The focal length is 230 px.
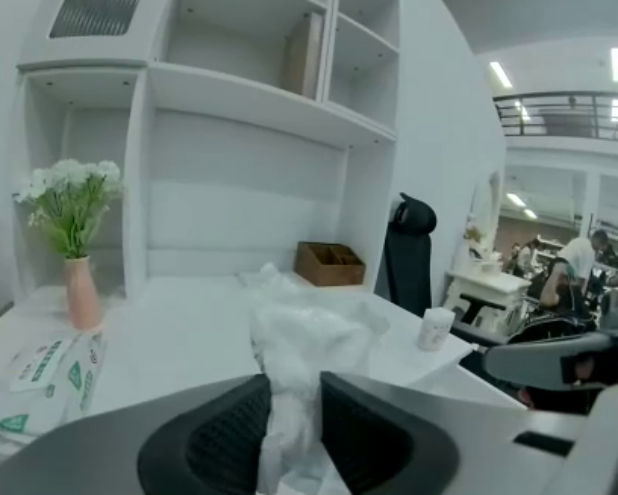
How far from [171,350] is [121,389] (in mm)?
104

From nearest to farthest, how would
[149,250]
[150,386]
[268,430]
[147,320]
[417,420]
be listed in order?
[417,420] → [268,430] → [150,386] → [147,320] → [149,250]

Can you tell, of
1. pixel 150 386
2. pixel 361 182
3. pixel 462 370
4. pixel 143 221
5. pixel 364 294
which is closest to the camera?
pixel 150 386

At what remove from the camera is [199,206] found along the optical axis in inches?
25.39

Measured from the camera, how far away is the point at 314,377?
3.82 inches

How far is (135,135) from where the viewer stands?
360mm

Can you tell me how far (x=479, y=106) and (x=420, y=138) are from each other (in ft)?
3.005

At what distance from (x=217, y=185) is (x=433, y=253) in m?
1.249

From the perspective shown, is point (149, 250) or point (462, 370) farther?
point (149, 250)

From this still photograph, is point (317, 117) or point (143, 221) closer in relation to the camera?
point (143, 221)

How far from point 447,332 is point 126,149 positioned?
739 mm

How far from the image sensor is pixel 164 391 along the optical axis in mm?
218

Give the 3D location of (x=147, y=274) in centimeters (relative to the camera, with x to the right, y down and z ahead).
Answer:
(-47.4, 7.3, 57.7)

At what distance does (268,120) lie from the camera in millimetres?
635

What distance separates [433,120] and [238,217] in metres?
1.129

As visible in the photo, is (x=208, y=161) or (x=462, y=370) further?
(x=208, y=161)

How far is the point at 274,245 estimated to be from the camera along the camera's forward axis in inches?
31.36

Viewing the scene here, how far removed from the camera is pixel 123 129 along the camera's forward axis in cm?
48.2

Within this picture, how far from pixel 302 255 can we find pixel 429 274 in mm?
767

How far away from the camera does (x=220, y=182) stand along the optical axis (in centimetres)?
66.3

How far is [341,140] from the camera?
0.745 meters

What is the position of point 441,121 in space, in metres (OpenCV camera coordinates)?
(0.739, -0.709, 1.119)

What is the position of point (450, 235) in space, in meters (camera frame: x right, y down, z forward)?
(0.930, -0.093, 1.389)
